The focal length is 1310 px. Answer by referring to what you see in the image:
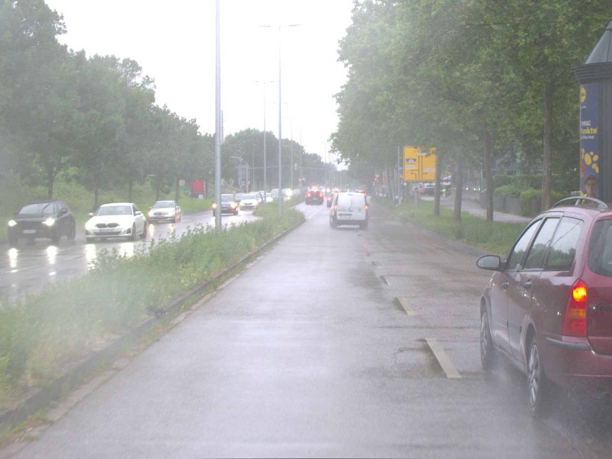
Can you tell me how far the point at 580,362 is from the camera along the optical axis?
784cm

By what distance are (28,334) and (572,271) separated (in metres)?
4.17

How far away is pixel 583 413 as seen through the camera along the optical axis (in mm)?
7844

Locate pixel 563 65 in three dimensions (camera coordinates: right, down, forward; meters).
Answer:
(7.10, -4.49, 36.19)

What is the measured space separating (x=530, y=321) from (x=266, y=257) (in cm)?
2396

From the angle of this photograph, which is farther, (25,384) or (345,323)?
(345,323)

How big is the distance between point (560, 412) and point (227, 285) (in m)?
13.6

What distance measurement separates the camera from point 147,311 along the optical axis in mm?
13796

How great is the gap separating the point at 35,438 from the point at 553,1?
28899 mm

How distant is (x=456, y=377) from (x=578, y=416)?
3.37 m

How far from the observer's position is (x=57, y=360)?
981 centimetres

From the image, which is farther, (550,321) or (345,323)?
(345,323)

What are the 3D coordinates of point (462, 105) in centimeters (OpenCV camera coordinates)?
(681, -536, 5700)

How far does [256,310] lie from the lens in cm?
1734

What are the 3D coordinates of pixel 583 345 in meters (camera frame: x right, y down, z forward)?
(1.66, 0.69, 7.84)

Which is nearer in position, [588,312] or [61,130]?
[588,312]

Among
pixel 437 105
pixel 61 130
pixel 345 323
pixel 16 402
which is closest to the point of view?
pixel 16 402

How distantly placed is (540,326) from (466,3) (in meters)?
28.4

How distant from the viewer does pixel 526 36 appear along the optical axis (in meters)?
36.4

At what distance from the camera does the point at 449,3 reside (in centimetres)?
3528

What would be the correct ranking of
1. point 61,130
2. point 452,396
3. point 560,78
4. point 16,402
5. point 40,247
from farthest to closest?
point 61,130 > point 40,247 > point 560,78 > point 452,396 > point 16,402

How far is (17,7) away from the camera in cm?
6081

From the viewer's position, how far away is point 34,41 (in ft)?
201
